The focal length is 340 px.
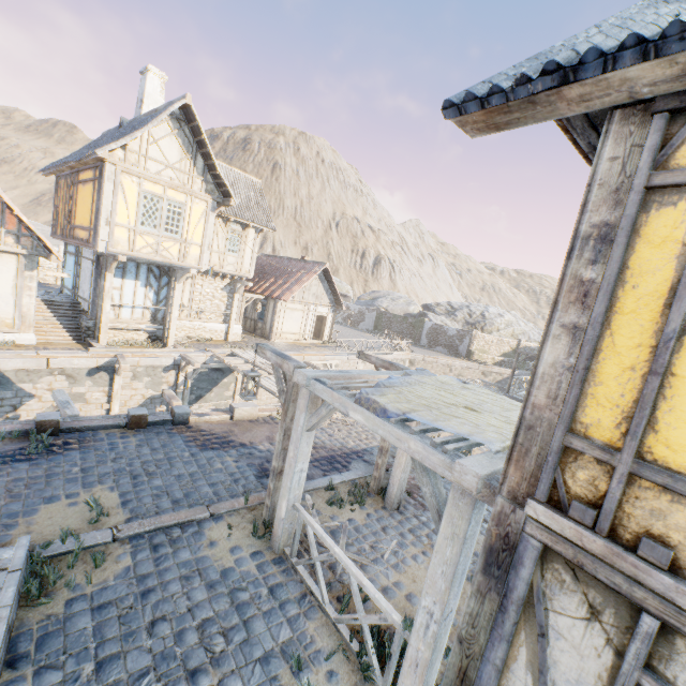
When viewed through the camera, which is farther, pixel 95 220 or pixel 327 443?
pixel 95 220

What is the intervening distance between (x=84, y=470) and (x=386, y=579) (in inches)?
233

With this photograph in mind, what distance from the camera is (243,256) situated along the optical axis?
19.9 meters

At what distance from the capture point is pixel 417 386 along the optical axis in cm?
535

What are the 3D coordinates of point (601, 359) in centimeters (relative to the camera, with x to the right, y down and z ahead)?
(176, 11, 233)

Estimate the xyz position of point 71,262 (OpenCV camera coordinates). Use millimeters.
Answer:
(-13393, -3989, 16906)

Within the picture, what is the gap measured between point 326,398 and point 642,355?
3.44 m

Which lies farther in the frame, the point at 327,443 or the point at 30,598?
the point at 327,443

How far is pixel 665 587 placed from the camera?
1988mm

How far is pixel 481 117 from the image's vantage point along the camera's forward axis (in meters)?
2.65

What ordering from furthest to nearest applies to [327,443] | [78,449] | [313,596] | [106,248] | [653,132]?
[106,248] > [327,443] > [78,449] > [313,596] > [653,132]

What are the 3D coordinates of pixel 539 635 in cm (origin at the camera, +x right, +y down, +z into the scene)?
(141, 210, 246)

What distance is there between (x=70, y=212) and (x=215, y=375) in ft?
30.6

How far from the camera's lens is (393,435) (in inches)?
150

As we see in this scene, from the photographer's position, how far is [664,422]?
208 centimetres

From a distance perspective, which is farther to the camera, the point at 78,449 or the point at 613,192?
the point at 78,449

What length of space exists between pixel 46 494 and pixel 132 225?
33.9 feet

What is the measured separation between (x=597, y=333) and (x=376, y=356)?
580 centimetres

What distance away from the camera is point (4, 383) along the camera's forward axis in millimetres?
11289

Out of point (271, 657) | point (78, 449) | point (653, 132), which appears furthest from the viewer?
point (78, 449)

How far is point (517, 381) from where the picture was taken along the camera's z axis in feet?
72.3

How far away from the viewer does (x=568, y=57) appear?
2084 mm

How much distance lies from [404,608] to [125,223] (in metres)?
14.4
